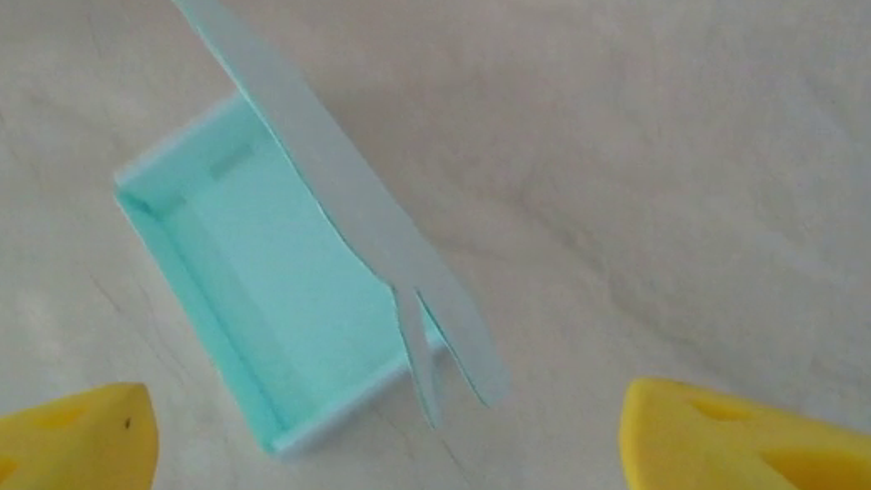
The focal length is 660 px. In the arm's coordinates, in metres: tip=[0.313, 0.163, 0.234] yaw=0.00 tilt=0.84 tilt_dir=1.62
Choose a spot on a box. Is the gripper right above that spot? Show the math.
Box: at (267, 285)
Going straight down, the gripper lands at: (413, 428)
Error right in the image ≈ -0.072 m
Error up in the image ≈ 0.067 m
Image right, in the arm's axes = (cos(yaw), sin(yaw)) = (cos(0.00), sin(0.00)) = (1.000, 0.000)
Image up, in the arm's axes = (-sin(yaw), cos(yaw)) = (0.000, 1.000)
Move = error right × image right + error up × image up = -0.072 × (1.000, 0.000) + 0.067 × (0.000, 1.000) = (-0.072, 0.067) m
New position = tip + move = (0.313, 0.163) + (-0.072, 0.067) = (0.241, 0.230) m
Distance to move = √((-0.072)² + 0.067²) = 0.098 m
Lined up (within 0.02 m)? 0.098 ≥ 0.02, so no
